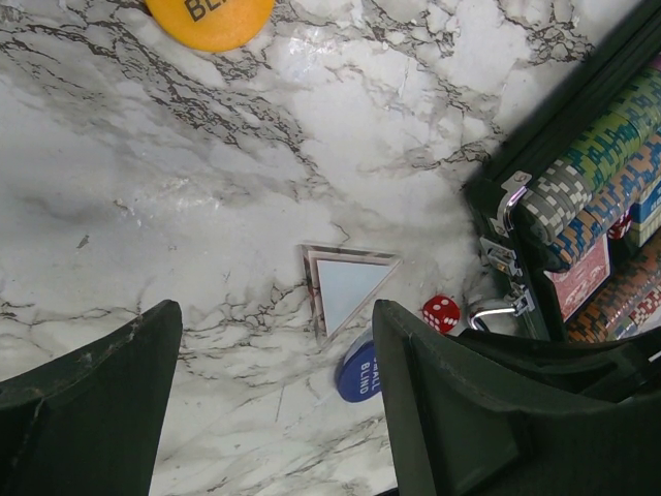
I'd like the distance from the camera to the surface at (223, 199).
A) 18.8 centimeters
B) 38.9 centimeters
A)
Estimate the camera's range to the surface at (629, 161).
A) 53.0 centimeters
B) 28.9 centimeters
B)
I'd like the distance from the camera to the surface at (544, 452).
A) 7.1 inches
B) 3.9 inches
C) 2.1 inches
C)
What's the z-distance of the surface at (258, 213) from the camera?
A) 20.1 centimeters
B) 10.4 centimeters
A)
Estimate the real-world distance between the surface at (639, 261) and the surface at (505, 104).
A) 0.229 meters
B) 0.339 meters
A)
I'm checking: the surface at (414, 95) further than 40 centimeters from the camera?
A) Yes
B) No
B)
